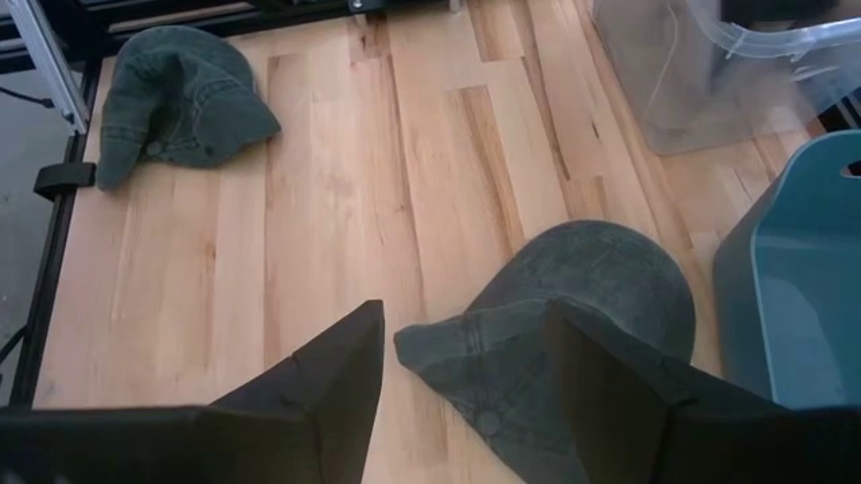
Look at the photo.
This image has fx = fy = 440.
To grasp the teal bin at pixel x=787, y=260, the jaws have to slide right.
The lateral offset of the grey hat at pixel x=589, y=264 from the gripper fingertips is eleven centimetres to the right.
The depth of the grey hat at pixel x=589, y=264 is thirty-three centimetres.
